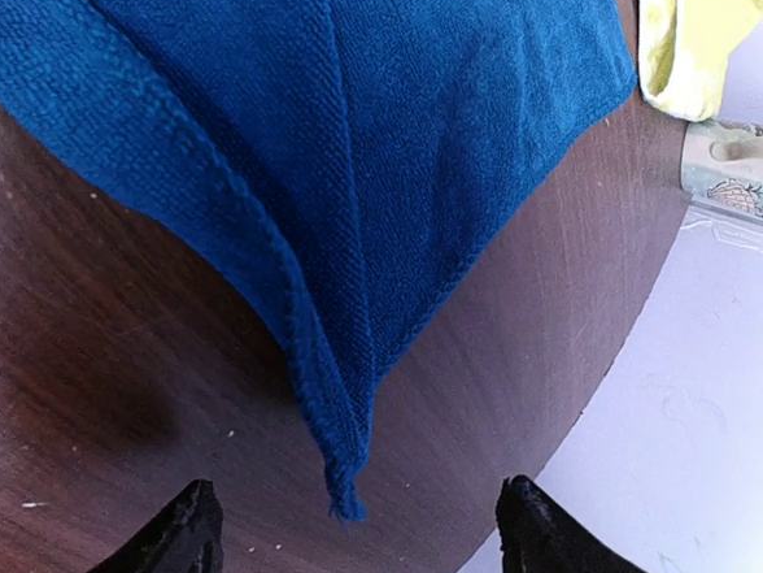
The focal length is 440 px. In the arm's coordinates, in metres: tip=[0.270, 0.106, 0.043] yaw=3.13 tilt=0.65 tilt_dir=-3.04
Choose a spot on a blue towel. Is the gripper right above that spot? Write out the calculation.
Blue towel: pixel (335, 122)
Spot straight below the gripper: (283, 426)
Offset right in the picture ~ 0.017 m
Offset up in the picture ~ 0.081 m
Picture right, in the arm's axes = (cos(yaw), sin(yaw)) = (cos(3.13), sin(3.13)) = (-1.000, 0.012)
Picture up, in the arm's axes = (-sin(yaw), cos(yaw)) = (-0.012, -1.000)
Move = offset right * picture right + offset up * picture up = 0.017 * (-1.000, 0.012) + 0.081 * (-0.012, -1.000) = (-0.018, -0.081) m
New position = tip + move = (0.270, 0.106) + (-0.018, -0.081) = (0.252, 0.025) m
Length of the move = sqrt((-0.018)**2 + (-0.081)**2) = 0.083 m
Lined up (within 0.02 m)? 0.083 >= 0.02, so no
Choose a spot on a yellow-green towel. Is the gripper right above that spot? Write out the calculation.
Yellow-green towel: pixel (692, 25)
Spot straight below the gripper: (283, 426)
Offset right in the picture ~ 0.280 m
Offset up in the picture ~ 0.160 m
Picture right, in the arm's axes = (cos(yaw), sin(yaw)) = (cos(3.13), sin(3.13)) = (-1.000, 0.012)
Picture up, in the arm's axes = (-sin(yaw), cos(yaw)) = (-0.012, -1.000)
Move = offset right * picture right + offset up * picture up = 0.280 * (-1.000, 0.012) + 0.160 * (-0.012, -1.000) = (-0.282, -0.157) m
New position = tip + move = (0.270, 0.106) + (-0.282, -0.157) = (-0.012, -0.051) m
Length of the move = sqrt((-0.282)**2 + (-0.157)**2) = 0.323 m
Lined up (within 0.02 m)? 0.323 >= 0.02, so no
